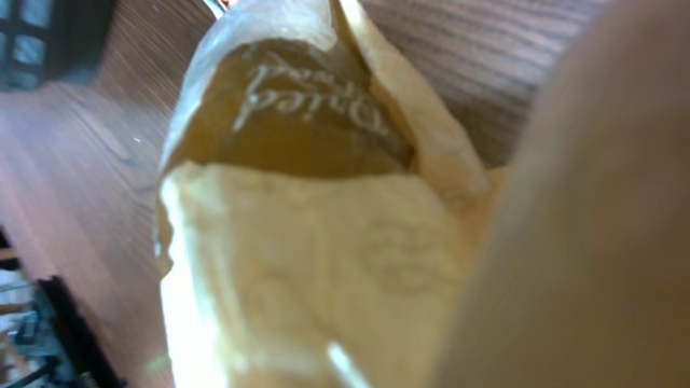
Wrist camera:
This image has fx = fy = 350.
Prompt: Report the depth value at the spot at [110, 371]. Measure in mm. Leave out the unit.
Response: 353

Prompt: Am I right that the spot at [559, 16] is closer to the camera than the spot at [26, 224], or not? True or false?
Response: true

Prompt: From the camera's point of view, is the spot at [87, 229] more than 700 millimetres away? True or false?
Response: false

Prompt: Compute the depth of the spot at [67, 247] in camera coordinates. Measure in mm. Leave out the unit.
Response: 384

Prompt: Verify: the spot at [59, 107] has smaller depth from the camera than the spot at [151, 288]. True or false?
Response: false

